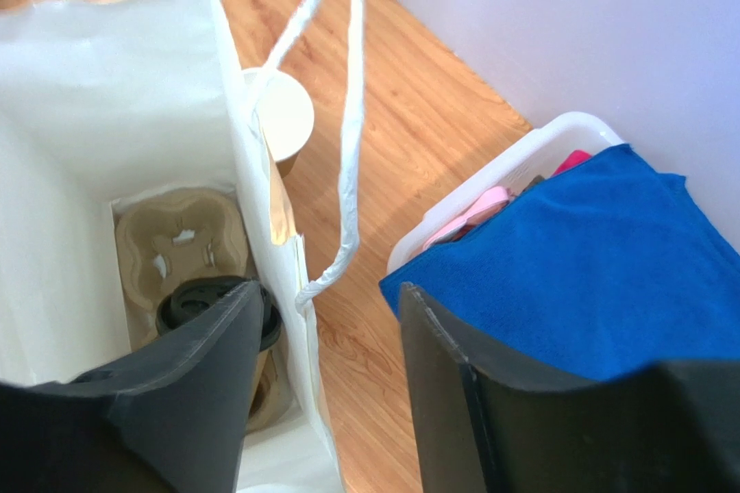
Quick one: fingertip distance to the cardboard carrier near <176, 242> (centimeters)? Leave out the unit.

31.4

How far apart sideways are the gripper tips and the bag near <52, 163>, and in what direction (centimeters)? Leave out the unit. Count right as positive.

-17.1

Give the depth of the bag near <52, 163> relative to the camera. [centimeters] Leave out the unit.

27.0

